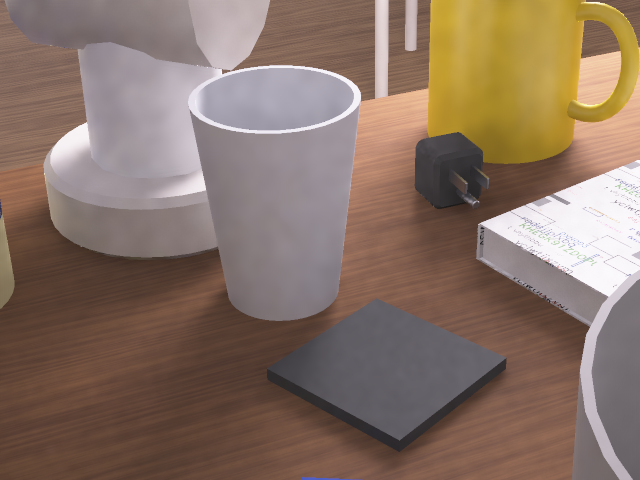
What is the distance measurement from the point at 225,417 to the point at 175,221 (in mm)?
131

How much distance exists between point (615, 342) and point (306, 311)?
0.21m

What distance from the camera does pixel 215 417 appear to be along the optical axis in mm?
485

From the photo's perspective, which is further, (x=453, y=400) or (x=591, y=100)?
(x=591, y=100)

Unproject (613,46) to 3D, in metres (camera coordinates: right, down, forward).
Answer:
(0.701, -0.462, 2.833)

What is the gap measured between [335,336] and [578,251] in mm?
124

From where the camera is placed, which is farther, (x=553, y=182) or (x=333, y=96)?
(x=553, y=182)

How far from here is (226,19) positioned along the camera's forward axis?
1.842 ft

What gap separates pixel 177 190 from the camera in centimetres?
58.5

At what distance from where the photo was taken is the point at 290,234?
51.7cm

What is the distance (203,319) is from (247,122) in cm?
9.4

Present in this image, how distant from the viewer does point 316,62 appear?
2786 mm

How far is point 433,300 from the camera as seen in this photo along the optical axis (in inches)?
21.95

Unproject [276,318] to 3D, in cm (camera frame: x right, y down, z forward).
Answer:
(-2.0, 3.6, 54.5)

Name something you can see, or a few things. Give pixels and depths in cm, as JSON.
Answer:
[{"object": "cup", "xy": [278, 183], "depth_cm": 50.1}, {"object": "plug", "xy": [449, 171], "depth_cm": 62.2}]

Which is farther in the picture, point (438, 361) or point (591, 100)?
point (591, 100)

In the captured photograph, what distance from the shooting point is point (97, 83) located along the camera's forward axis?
22.87 inches

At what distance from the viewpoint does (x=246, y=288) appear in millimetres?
540
